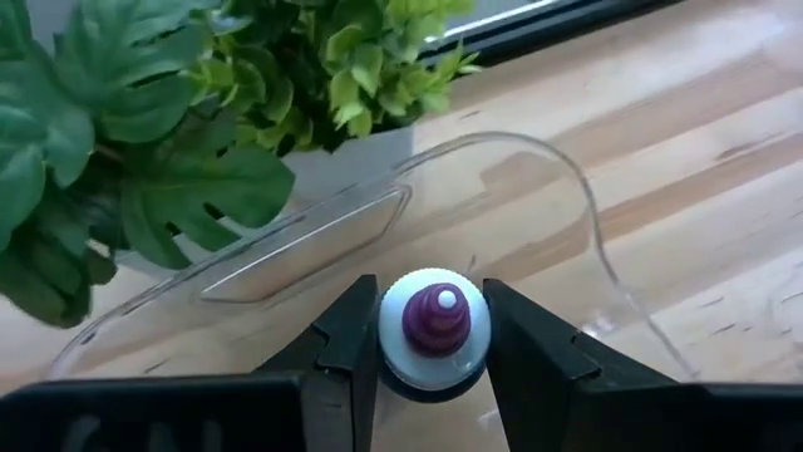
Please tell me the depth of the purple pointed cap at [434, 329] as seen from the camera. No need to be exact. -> 8 cm
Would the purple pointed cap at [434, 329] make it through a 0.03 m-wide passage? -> yes
